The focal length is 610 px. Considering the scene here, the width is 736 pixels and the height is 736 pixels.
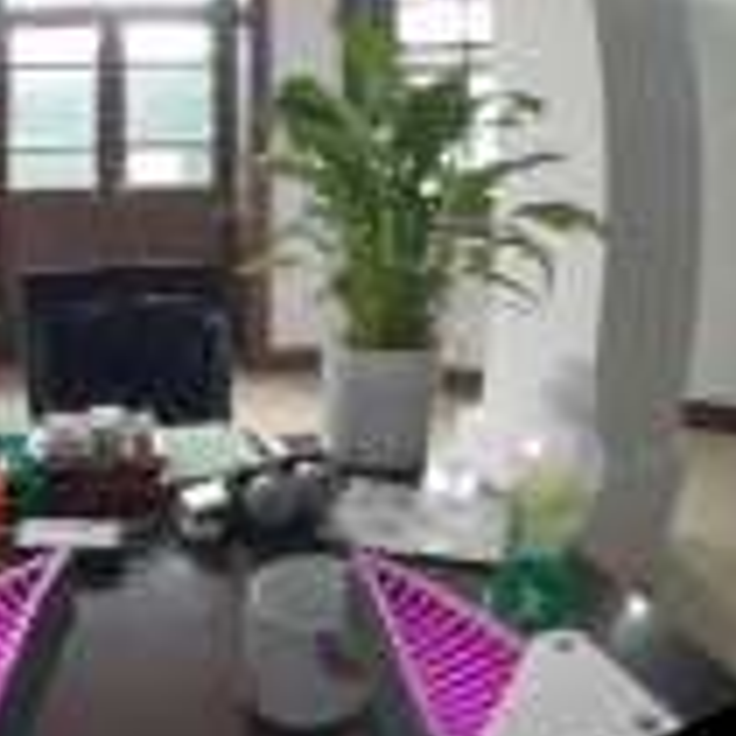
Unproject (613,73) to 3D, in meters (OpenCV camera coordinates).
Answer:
(0.588, -0.617, 1.168)

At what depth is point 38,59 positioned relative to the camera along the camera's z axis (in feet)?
9.99

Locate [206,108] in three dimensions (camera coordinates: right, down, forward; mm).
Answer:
(-964, -1647, 3541)

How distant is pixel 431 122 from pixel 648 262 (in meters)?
0.90

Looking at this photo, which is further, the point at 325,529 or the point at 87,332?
the point at 87,332

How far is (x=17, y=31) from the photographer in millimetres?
2919

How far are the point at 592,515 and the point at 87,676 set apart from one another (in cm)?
128.7

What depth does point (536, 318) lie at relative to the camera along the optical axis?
1507 mm

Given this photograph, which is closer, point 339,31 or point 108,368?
point 339,31

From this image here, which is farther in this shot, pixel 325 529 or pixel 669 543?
pixel 669 543

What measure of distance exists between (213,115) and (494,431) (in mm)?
2868

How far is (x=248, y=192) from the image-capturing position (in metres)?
3.51

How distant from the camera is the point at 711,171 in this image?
108.85 inches

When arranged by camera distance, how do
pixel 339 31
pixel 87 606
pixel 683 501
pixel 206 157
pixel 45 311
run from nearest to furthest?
1. pixel 87 606
2. pixel 339 31
3. pixel 45 311
4. pixel 683 501
5. pixel 206 157

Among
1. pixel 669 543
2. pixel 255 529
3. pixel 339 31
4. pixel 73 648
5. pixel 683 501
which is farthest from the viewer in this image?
pixel 683 501

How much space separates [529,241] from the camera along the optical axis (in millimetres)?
788

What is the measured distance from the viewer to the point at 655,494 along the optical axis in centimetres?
148.6

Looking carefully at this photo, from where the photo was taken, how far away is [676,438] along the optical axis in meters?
1.52

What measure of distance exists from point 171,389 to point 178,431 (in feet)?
1.31

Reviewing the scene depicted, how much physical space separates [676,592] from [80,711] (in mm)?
1719

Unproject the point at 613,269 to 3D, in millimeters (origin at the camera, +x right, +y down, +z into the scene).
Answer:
(561, -201, 1280)

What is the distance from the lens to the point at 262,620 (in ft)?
1.15

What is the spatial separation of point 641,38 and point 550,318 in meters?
0.72
